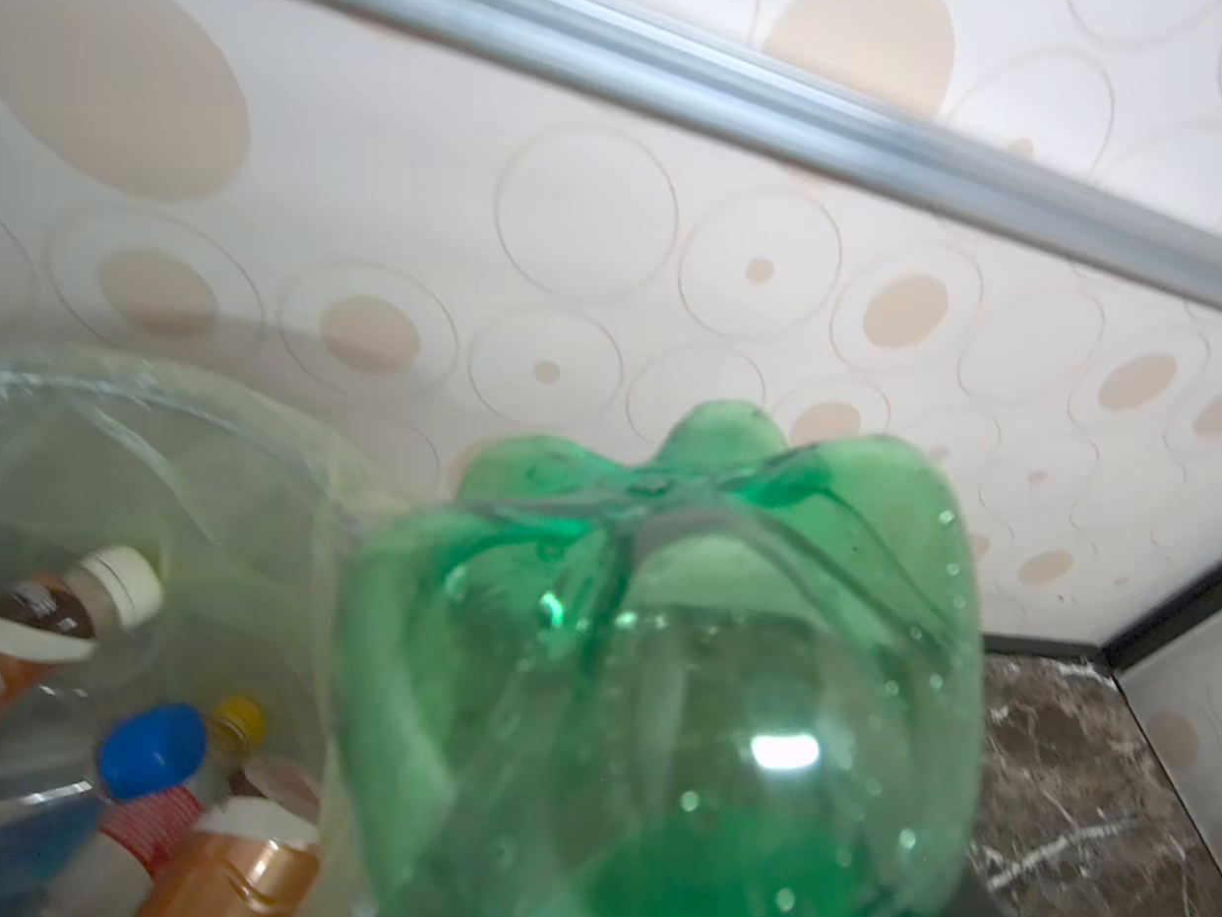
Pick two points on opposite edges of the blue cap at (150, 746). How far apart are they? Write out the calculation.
Physical span ~ 3.1 cm
Edge pixels: (140, 713), (165, 789)
Span in the image = sqrt((165 - 140)**2 + (789 - 713)**2) = 80 px
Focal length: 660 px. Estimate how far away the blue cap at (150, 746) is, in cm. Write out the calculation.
Depth = focal length * physical span / span in the image = 660 * 3.1 / 80 = 25.6 cm
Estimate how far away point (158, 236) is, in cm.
35.9
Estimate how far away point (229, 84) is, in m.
0.314
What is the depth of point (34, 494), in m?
0.260
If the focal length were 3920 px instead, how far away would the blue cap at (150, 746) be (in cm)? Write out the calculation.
Depth = focal length * physical span / span in the image = 3920 * 3.1 / 80 = 151.9 cm
